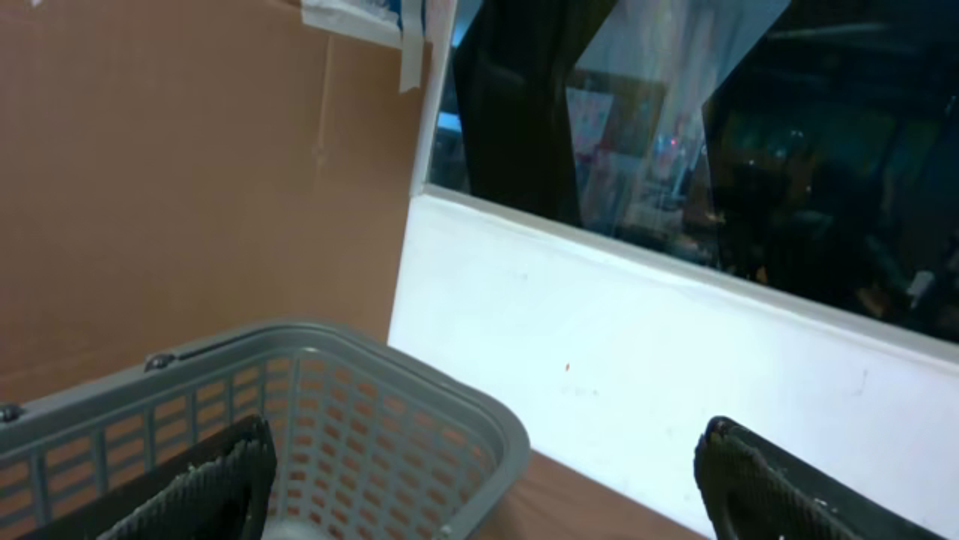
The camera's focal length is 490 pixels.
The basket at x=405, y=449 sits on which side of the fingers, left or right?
Left.

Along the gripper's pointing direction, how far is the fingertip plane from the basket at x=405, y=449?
Roughly 281 millimeters.

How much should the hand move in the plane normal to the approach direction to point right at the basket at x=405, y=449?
Left 77 millimeters, then down 295 millimeters.

